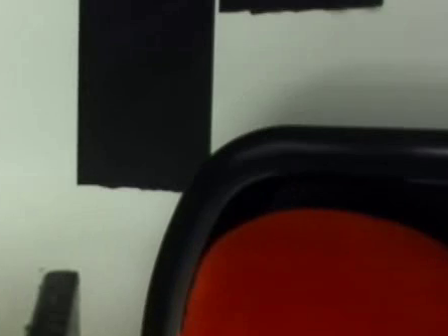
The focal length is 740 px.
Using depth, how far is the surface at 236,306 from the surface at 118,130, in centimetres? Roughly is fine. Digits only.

9

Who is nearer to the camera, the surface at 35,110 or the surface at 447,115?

surface at 447,115

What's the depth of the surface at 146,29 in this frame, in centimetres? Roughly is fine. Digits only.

25

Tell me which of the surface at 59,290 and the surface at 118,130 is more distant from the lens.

surface at 118,130

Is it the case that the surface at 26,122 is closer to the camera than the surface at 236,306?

no

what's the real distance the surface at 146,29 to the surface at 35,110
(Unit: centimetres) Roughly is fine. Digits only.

5

